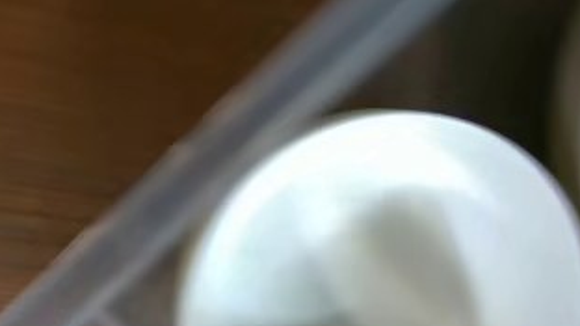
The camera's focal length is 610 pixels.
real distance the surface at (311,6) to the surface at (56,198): 4.8 inches
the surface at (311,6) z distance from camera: 9.3 inches
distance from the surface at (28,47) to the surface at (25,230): 2.7 inches
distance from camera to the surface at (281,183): 9.4 inches
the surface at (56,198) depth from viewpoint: 8.8 inches
